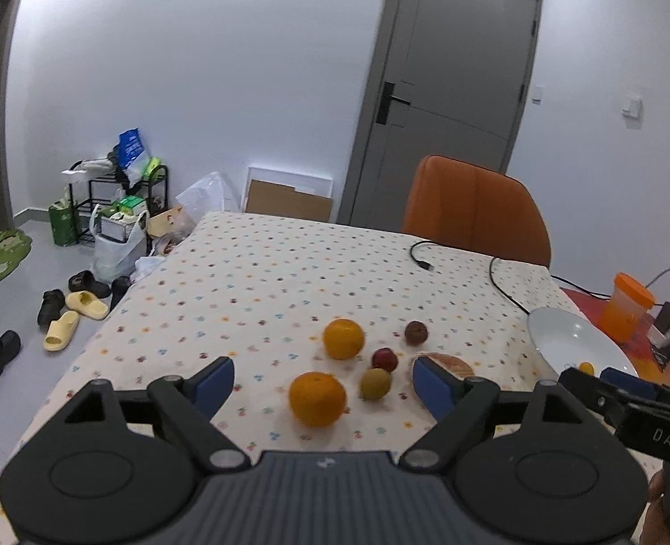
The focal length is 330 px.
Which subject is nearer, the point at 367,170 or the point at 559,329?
the point at 559,329

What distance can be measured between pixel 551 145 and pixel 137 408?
5.761ft

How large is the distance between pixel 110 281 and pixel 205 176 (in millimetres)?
731

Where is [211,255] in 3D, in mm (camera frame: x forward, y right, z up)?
(419, -164, 23)

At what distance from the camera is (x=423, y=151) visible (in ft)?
5.424

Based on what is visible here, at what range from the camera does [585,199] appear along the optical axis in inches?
41.14

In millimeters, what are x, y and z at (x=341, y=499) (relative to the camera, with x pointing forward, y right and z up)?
(47, 1, -38)

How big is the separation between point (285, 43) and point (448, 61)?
2.759 feet

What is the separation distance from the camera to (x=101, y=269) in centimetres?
139.3

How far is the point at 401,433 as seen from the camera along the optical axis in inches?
9.40

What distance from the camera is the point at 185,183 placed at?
170.6 cm

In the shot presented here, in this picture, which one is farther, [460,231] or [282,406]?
[460,231]

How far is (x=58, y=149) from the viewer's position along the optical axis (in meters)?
1.509

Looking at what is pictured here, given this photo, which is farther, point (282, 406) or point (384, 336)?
point (384, 336)

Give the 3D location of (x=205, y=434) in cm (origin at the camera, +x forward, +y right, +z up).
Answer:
(6.5, -2.9, -3.7)

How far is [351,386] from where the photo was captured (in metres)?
0.276

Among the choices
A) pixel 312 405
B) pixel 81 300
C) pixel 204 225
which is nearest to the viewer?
pixel 312 405

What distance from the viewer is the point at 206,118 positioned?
1539 mm

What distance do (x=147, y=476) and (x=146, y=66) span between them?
79.80 inches

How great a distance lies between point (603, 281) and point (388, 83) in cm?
133.3

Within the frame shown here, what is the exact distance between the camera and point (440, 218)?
2.252ft

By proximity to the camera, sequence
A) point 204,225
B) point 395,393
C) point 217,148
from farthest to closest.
point 217,148, point 204,225, point 395,393

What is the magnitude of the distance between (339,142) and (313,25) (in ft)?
2.158
